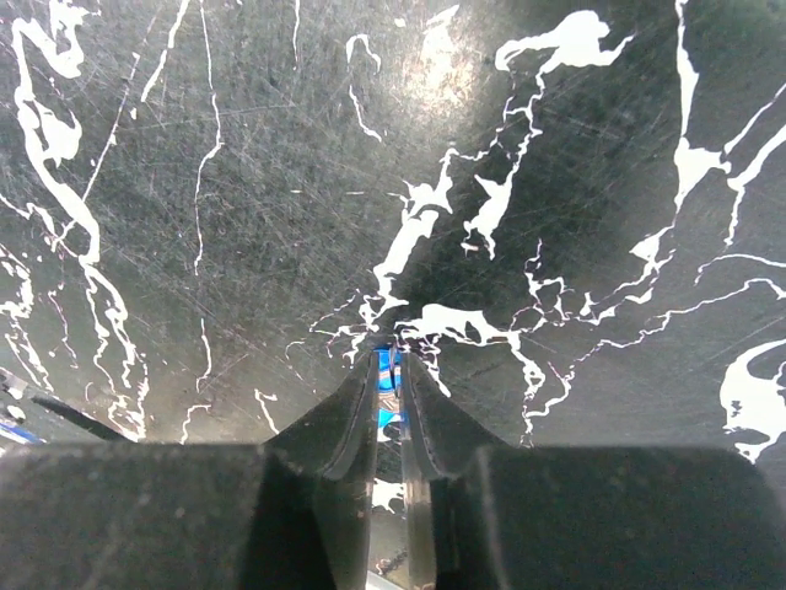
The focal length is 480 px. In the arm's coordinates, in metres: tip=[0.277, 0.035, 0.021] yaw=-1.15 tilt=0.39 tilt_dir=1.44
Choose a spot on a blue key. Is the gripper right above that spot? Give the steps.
Blue key: at (388, 371)
Going straight down, the gripper lands at: (398, 344)
Gap right in the image ~ -0.003 m
Gap up in the image ~ -0.011 m
Image right, in the arm's axes = (cos(yaw), sin(yaw)) = (cos(-1.15), sin(-1.15)) = (0.408, -0.913)
Image up, in the arm's axes = (-sin(yaw), cos(yaw)) = (0.913, 0.408)
Move = gap right * image right + gap up * image up = -0.003 * (0.408, -0.913) + (-0.011) * (0.913, 0.408) = (-0.011, -0.002) m
New position = tip + move = (0.277, 0.035) + (-0.011, -0.002) = (0.266, 0.033) m
Length of the move = sqrt((-0.011)**2 + (-0.002)**2) = 0.011 m
Lined up (within 0.02 m)? 0.011 < 0.02, so yes
